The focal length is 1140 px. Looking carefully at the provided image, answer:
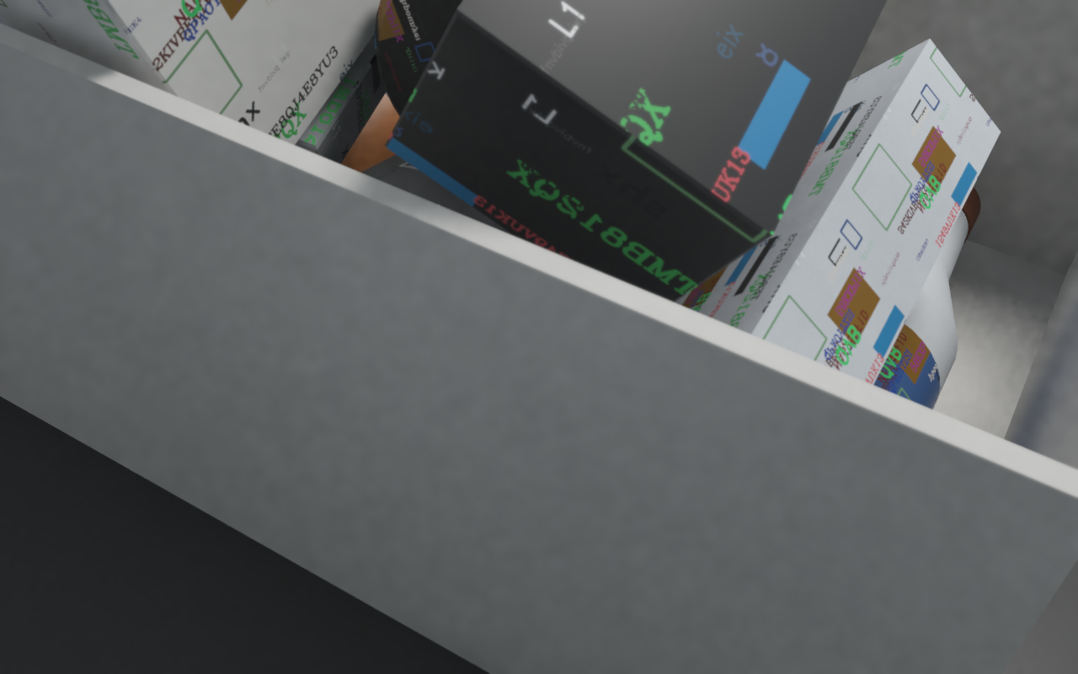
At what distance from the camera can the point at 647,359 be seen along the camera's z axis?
231mm

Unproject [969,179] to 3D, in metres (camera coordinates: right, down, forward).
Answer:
(0.134, -0.049, 0.355)

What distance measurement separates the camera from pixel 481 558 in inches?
12.34

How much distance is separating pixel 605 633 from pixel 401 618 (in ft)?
0.281

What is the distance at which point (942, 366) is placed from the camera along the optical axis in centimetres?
39.5

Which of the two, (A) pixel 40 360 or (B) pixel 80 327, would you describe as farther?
(A) pixel 40 360

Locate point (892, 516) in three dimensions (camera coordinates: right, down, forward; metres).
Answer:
(0.069, 0.035, 0.222)

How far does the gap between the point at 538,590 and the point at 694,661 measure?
46 millimetres

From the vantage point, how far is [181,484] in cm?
38.7

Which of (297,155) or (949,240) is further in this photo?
(949,240)

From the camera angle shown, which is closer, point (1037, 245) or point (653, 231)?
point (653, 231)

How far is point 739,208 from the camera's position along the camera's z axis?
0.798ft

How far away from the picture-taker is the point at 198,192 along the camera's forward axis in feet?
0.909

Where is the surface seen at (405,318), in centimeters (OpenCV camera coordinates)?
(-3.1, -0.4, 26.5)

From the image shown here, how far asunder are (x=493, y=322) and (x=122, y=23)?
0.375ft

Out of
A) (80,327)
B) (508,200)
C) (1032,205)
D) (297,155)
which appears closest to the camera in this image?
(297,155)

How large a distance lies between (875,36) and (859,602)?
307 mm

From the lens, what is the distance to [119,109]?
0.896ft

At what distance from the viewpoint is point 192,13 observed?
285mm

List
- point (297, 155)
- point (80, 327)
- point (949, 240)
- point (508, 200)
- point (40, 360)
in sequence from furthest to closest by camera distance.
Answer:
point (949, 240)
point (40, 360)
point (80, 327)
point (508, 200)
point (297, 155)

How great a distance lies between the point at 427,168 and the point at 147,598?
178 mm

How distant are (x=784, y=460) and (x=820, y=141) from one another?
16.4 cm

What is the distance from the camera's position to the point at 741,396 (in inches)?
8.80
